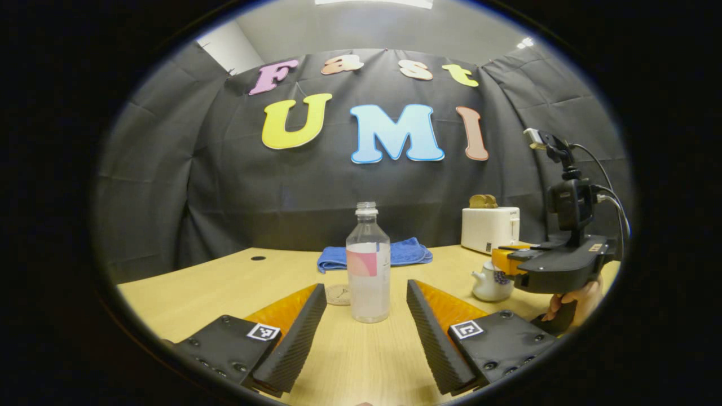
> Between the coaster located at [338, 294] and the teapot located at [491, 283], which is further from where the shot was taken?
the coaster
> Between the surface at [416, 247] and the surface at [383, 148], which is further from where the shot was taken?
the surface at [383, 148]
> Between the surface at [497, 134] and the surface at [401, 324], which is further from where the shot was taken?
the surface at [497, 134]
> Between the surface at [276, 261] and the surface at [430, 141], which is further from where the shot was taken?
the surface at [430, 141]
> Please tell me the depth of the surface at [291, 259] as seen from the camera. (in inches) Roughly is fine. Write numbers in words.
twenty-five inches
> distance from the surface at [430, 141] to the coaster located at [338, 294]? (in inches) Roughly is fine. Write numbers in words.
twenty-eight inches
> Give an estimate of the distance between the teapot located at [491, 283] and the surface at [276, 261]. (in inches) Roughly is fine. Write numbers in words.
twenty-six inches
